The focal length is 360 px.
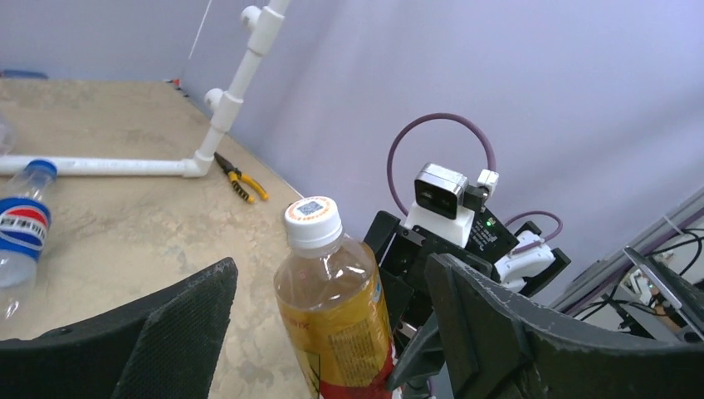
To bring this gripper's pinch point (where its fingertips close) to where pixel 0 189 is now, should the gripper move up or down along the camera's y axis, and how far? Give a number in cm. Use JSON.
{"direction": "up", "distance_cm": 4.1}

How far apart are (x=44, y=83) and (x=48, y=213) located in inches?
14.79

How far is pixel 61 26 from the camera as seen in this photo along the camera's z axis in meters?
0.624

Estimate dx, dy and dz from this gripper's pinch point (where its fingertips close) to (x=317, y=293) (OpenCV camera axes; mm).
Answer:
(-14, 26, 47)

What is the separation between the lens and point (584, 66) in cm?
60.7

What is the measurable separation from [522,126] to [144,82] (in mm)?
823

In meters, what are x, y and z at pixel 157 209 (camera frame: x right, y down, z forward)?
(-0.316, 0.010, 0.559)

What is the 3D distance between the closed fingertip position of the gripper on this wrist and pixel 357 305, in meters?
0.060

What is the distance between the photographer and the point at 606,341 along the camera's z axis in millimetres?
60

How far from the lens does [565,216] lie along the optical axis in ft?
2.256

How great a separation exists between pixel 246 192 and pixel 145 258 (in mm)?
244

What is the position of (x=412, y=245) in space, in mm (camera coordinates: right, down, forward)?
(49, 38, 318)

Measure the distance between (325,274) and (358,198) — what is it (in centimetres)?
65.1

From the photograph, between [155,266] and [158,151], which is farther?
[158,151]

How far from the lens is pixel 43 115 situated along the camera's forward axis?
57.0 centimetres

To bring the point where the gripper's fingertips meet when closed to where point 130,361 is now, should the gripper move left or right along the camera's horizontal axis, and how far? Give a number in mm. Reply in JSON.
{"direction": "left", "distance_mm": 40}

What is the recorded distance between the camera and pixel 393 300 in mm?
313

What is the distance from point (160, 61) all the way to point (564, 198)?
3.076 ft

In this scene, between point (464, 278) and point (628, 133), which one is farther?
point (628, 133)

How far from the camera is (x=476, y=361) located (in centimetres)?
9.8

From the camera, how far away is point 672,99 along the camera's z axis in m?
0.576

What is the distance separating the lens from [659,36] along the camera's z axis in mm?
559

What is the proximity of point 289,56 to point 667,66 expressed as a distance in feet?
2.307

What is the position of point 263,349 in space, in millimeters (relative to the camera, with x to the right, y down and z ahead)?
(-128, 199, 482)

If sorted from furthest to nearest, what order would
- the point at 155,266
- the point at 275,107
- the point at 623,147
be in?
1. the point at 275,107
2. the point at 623,147
3. the point at 155,266

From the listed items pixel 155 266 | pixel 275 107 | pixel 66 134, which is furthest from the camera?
pixel 275 107

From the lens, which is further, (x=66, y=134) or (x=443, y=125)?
(x=443, y=125)
